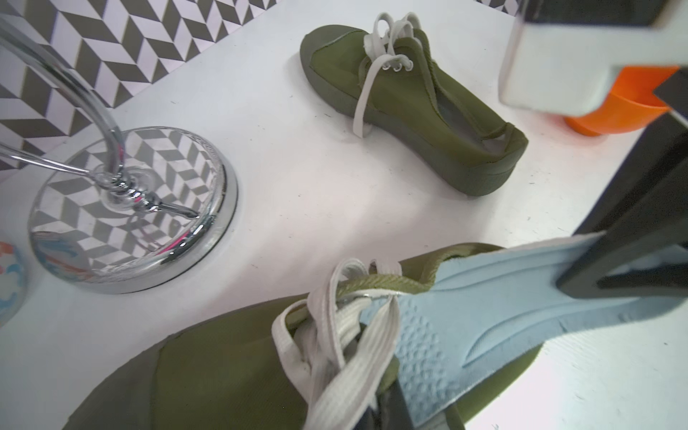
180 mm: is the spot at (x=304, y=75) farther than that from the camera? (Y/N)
Y

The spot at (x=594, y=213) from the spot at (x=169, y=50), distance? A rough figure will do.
Going straight from the spot at (x=594, y=213) to the spot at (x=169, y=50) covers 432 mm.

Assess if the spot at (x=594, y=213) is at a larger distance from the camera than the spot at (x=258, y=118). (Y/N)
N

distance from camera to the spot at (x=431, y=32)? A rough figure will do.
From the look of it, the spot at (x=431, y=32) is 354 mm from the camera.

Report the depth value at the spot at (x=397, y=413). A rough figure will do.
Looking through the camera, the spot at (x=397, y=413) is about 65 mm away.

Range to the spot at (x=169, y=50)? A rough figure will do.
In camera coordinates, the spot at (x=169, y=50) has a depth of 291 mm.

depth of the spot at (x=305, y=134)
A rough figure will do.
The depth of the spot at (x=305, y=134) is 263 mm.

